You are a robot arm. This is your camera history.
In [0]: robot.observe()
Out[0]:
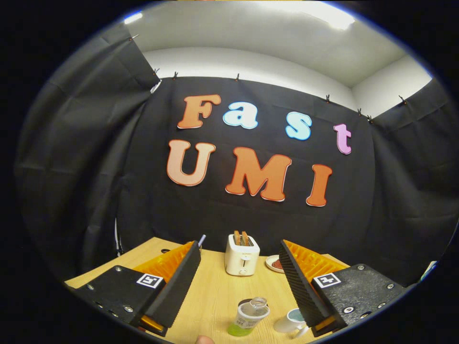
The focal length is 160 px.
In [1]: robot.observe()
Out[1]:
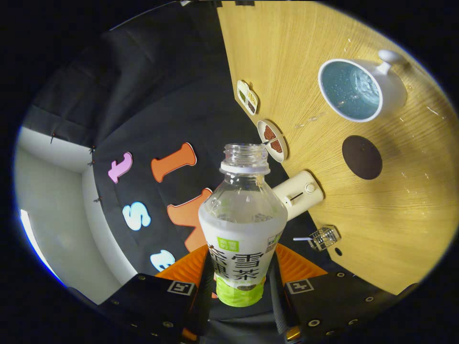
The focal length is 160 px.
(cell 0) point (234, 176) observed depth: 0.89 meters.
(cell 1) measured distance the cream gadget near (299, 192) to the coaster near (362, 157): 0.24 meters.
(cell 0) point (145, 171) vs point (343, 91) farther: Point (343, 91).
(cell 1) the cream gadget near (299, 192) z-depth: 0.42 meters.
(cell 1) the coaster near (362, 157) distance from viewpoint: 0.21 meters.
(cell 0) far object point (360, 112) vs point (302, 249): Point (360, 112).
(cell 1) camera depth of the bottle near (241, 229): 0.08 meters.
